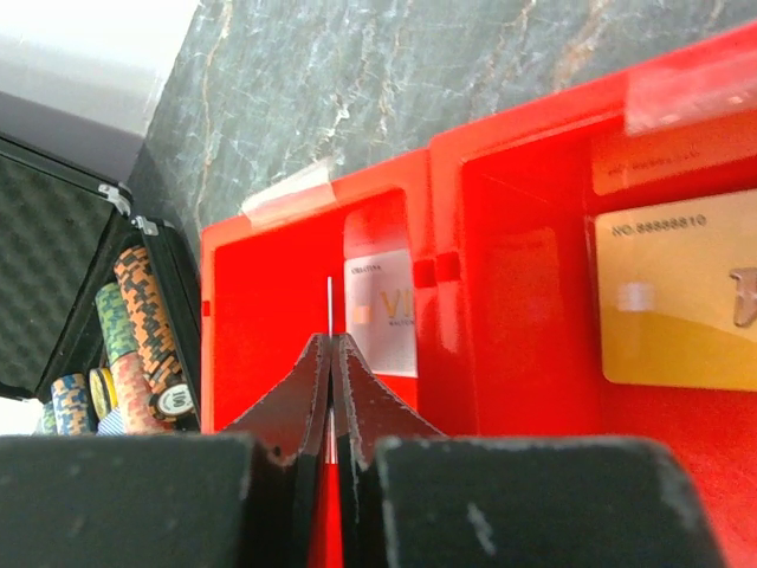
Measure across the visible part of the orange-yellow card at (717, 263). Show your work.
Physical size ≈ 5.4 cm
Endpoints: (717, 195), (717, 388)
Size in the image = 388 - 195 = 193 px
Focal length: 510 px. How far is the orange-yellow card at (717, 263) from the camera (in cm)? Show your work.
Distance = focal length × physical size / size in the image = 510 × 5.4 / 193 = 14.3 cm
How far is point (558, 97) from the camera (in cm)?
11.0
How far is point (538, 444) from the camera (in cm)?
3.3
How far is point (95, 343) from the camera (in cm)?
47.1
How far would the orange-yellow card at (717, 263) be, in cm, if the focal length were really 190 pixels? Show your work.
Distance = focal length × physical size / size in the image = 190 × 5.4 / 193 = 5.3 cm
